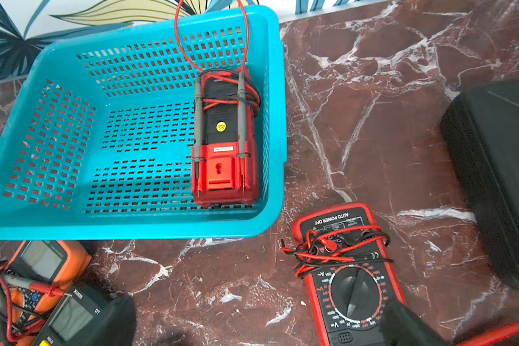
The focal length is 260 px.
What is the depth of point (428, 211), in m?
0.293
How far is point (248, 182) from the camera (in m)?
0.294
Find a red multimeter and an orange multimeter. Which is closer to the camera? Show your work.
Red multimeter: pixel (352, 287), depth ≈ 25.1 cm
Orange multimeter: pixel (51, 262), depth ≈ 31.8 cm
Compare the depths: 25.1 < 31.8
Closer to the camera: red multimeter
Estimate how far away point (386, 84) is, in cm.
36.1
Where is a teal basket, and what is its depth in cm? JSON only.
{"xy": [89, 174], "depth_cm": 40.2}
